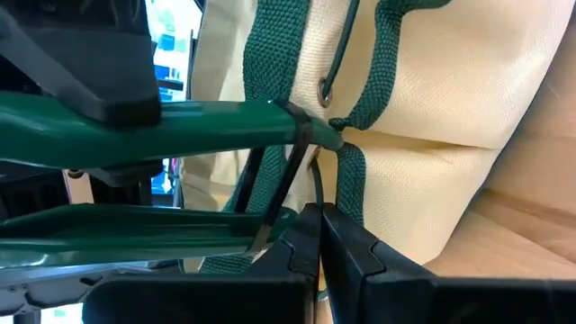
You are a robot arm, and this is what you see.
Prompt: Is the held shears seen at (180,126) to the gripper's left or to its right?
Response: Left.

